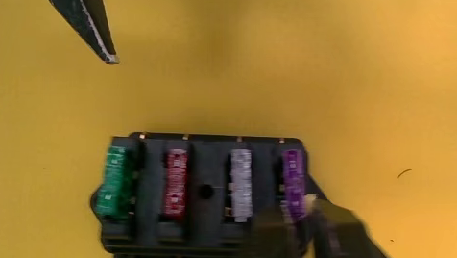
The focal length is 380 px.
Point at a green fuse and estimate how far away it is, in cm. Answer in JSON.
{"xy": [115, 191], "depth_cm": 11.3}
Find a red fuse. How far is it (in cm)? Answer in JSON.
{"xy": [177, 157], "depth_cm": 12.1}
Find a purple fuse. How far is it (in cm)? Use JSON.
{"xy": [292, 157], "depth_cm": 11.9}
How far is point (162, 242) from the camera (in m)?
0.116
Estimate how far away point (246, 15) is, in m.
0.155
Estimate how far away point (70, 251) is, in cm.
12.6
